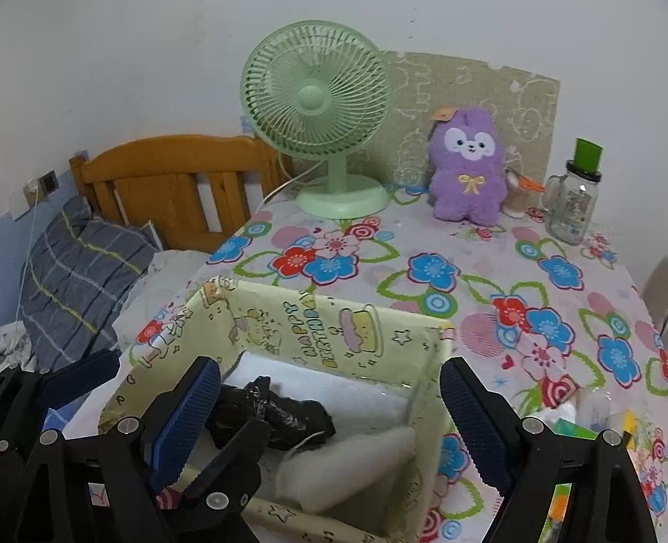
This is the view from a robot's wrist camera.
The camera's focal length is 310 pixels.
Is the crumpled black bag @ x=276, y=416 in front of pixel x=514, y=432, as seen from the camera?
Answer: No
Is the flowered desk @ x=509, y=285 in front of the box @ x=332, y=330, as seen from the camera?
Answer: No
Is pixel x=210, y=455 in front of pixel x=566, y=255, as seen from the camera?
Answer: Yes
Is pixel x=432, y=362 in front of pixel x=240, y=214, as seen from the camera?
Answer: Yes
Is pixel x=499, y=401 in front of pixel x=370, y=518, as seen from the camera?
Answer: Yes
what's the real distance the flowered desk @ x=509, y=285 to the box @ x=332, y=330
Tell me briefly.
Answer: approx 10.7 inches
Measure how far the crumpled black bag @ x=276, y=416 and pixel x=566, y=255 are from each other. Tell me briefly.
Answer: Best guess: 19.7 inches.
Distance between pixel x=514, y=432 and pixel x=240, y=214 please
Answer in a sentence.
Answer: My estimate is 31.2 inches.
